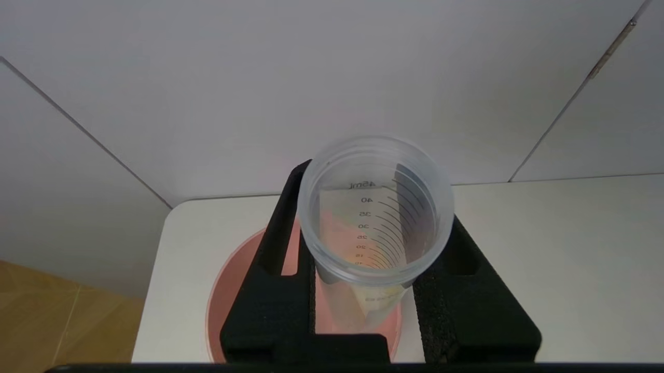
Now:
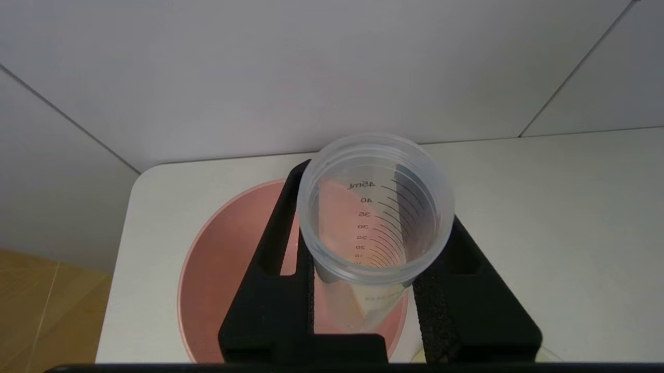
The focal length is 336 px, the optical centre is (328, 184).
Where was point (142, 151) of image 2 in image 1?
[176, 189]
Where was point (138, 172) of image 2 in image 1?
[169, 206]
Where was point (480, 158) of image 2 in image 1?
[475, 200]
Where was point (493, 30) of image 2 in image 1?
[475, 98]
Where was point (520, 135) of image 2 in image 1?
[509, 180]
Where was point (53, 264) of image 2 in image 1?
[74, 288]
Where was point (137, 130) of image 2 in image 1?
[174, 173]
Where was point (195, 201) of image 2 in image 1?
[219, 234]
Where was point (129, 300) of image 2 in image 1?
[159, 322]
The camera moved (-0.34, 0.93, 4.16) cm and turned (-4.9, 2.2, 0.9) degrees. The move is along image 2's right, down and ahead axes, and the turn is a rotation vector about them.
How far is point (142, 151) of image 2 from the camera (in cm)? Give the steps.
In image 1: (176, 189)
Lens distortion: small
With the camera's turn undone = (176, 189) rotated by (4.9, -2.2, -0.9) degrees = (160, 163)
Shift in x = 160 - 142 = 18 px
Pixels from centre = 160 - 328 = -168 px
Depth = (focal length * move right - pixels from centre * move ahead) / shift = (336 * (-0.34) - (-168) * 4.16) / 18 = (-114.24 - (-698.88)) / 18 = 584.64 / 18 = 32.5 cm
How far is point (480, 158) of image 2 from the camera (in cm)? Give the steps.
In image 1: (475, 200)
Lens distortion: small
With the camera's turn undone = (475, 200) rotated by (4.9, -2.2, -0.9) degrees = (460, 169)
Shift in x = 460 - 480 = -20 px
Pixels from centre = 460 - 328 = 132 px
Depth = (focal length * move right - pixels from centre * move ahead) / shift = (336 * (-0.34) - 132 * 4.16) / (-20) = (-114.24 - 549.12) / (-20) = -663.36 / (-20) = 33.2 cm
